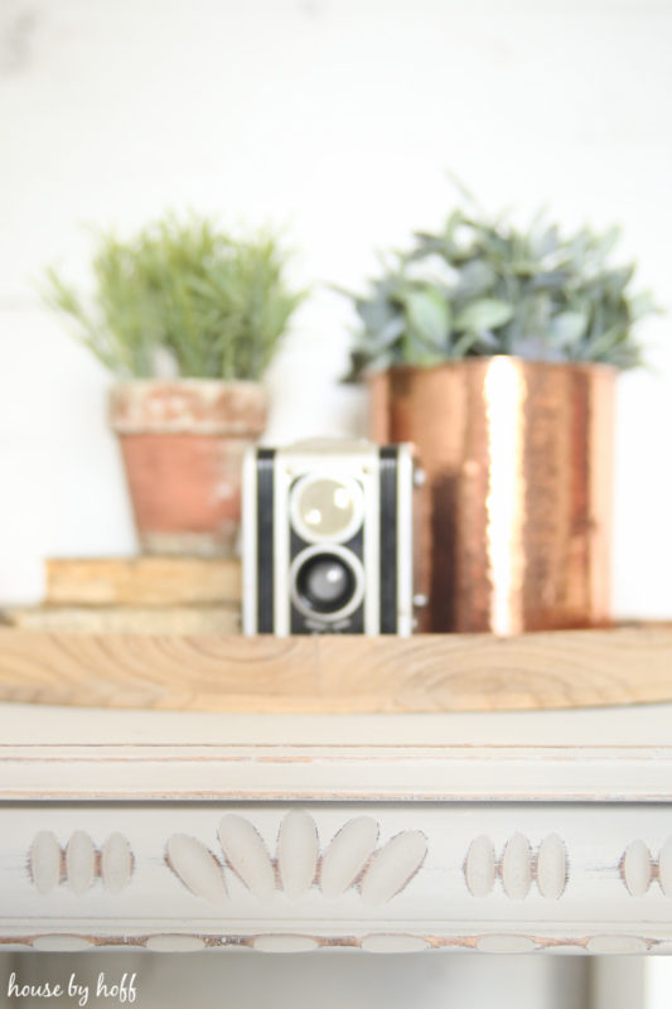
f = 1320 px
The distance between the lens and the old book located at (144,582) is 32.4 inches.
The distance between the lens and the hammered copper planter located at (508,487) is 30.6 inches.
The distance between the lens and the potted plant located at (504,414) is 30.7 inches.
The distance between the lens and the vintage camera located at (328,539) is 29.6 inches.
